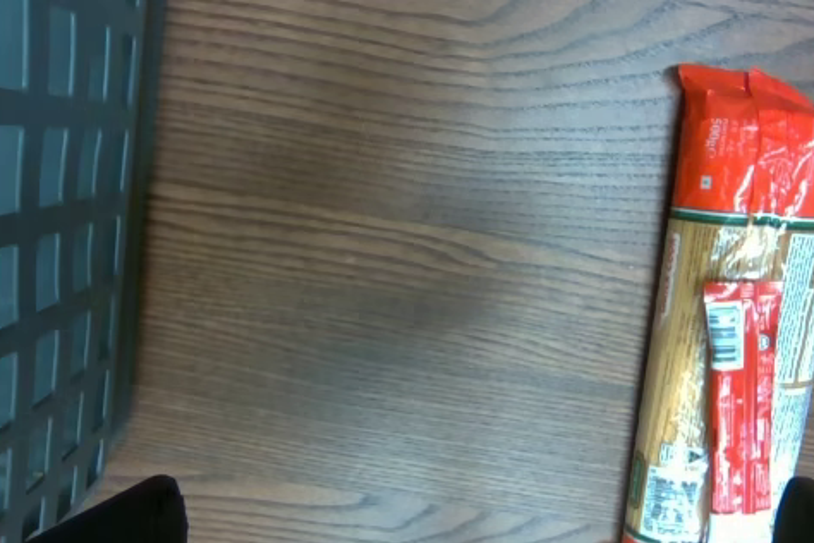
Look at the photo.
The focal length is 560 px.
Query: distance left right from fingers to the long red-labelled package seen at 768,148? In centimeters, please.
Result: 13.3 cm to the right
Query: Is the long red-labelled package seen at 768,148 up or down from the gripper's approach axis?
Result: up
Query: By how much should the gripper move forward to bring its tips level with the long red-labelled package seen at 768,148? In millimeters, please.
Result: ~183 mm
